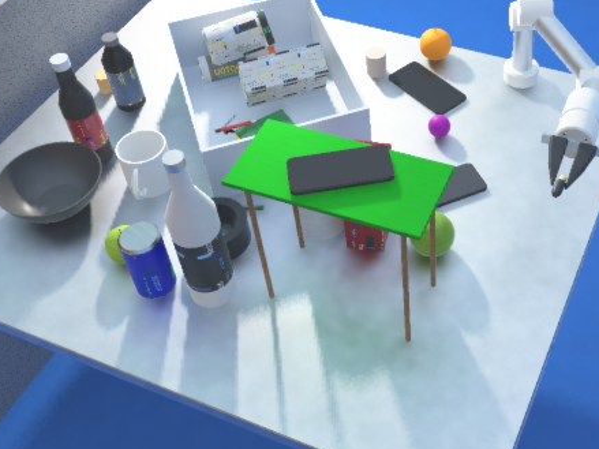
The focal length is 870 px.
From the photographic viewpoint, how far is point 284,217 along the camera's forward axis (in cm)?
152.8

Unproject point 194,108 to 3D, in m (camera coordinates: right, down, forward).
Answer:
(-0.207, -0.231, 1.746)

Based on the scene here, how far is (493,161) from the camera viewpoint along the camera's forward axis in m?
1.56

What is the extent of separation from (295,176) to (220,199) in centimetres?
33.7

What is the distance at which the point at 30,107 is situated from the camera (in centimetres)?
185.7

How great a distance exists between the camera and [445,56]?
5.744ft

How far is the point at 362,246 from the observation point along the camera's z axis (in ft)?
4.76

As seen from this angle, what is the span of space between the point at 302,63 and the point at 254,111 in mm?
142

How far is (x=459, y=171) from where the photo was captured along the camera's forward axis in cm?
154.1

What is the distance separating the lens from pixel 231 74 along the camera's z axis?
1.77 metres

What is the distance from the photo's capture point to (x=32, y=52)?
181.3cm

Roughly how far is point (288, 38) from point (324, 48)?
122 mm

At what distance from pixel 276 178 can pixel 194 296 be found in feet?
0.99

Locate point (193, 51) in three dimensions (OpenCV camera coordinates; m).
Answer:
(-0.219, -0.358, 1.810)
